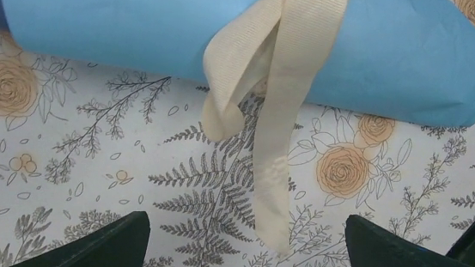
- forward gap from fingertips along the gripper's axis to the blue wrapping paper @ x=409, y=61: 9.1 centimetres
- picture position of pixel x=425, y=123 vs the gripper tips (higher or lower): higher
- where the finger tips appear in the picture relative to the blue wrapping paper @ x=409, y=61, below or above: below
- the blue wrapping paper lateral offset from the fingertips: right: 9.1 centimetres
